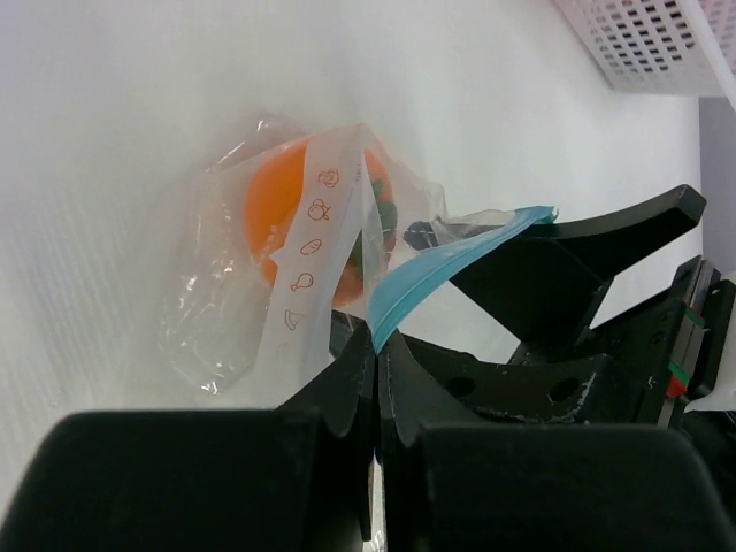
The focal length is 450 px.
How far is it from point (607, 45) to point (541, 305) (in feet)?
0.991

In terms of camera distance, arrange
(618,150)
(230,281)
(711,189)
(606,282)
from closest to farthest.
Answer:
(606,282) → (230,281) → (618,150) → (711,189)

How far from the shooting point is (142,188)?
0.209 m

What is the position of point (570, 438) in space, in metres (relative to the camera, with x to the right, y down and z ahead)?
(0.014, 0.012, 0.033)

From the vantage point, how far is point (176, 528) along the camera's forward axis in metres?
0.029

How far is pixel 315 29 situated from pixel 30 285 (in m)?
0.195

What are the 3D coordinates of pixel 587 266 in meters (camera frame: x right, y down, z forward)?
(0.086, -0.004, 0.181)

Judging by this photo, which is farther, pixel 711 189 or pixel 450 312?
pixel 711 189

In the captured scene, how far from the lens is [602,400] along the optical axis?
10.0cm

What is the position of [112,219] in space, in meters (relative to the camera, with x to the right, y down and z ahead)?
(-0.119, -0.026, 0.203)

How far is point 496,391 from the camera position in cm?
12.1

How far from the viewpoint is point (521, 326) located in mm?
217

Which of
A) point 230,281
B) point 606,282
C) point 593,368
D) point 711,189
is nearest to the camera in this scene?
point 593,368

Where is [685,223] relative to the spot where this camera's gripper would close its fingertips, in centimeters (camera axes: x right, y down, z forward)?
(10.6, -3.7, 0.3)

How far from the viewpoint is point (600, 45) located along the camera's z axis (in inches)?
15.16

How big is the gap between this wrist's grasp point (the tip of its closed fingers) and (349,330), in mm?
20

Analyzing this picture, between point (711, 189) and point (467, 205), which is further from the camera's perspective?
point (711, 189)

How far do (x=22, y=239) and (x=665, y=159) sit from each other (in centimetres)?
59.3

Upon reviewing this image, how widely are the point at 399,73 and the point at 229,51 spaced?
11.1cm

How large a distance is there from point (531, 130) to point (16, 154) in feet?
1.120

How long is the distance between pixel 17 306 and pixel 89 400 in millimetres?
51

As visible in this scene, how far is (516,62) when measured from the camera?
0.353 metres

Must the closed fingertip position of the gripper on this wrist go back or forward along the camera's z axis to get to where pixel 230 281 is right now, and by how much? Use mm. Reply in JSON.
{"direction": "forward", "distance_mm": 86}

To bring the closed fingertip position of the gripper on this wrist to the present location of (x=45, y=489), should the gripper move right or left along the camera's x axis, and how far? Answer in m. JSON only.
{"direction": "left", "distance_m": 0.024}

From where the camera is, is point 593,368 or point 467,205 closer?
point 593,368

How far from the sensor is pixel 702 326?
0.413 ft

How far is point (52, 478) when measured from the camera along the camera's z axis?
1.24 inches
